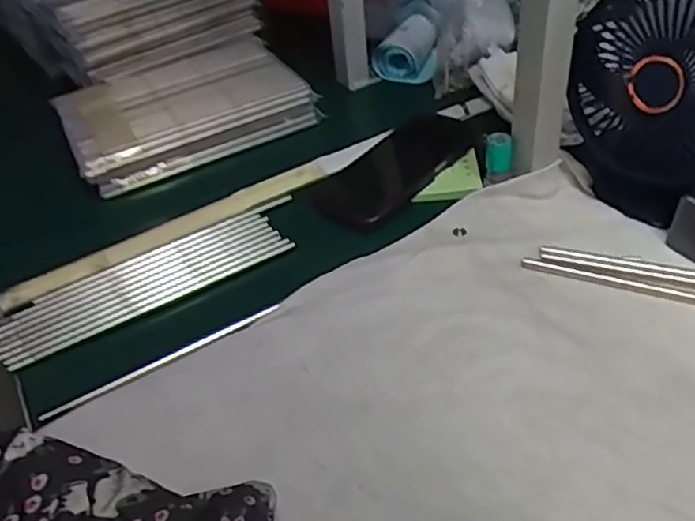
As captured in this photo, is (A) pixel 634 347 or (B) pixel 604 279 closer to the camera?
(A) pixel 634 347

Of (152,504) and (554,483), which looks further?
(554,483)

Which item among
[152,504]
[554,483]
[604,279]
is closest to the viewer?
[152,504]

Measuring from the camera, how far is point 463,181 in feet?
1.954

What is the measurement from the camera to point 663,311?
1.492 ft

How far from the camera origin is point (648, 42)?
445 millimetres

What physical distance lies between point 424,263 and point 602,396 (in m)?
0.169

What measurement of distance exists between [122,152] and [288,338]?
0.282m

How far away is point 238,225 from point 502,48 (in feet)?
1.299

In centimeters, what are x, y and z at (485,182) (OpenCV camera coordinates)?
(12.4, -7.0, 56.9)

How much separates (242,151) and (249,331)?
27.0 centimetres

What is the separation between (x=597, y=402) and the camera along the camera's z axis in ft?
1.337

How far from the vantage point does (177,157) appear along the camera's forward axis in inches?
26.20

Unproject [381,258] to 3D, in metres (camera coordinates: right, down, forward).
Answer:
(0.028, -0.002, 0.519)

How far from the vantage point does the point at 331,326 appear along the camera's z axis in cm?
48.1

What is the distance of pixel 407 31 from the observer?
2.704 feet

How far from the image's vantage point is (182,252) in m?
0.556

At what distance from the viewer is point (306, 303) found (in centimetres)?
49.1

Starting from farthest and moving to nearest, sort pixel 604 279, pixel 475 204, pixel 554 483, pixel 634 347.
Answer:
pixel 475 204 > pixel 604 279 > pixel 634 347 > pixel 554 483

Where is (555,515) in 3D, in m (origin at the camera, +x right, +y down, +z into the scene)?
(0.116, 0.142, 0.354)

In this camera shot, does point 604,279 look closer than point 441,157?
Yes

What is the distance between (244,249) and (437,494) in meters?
0.280

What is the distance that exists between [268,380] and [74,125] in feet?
1.304
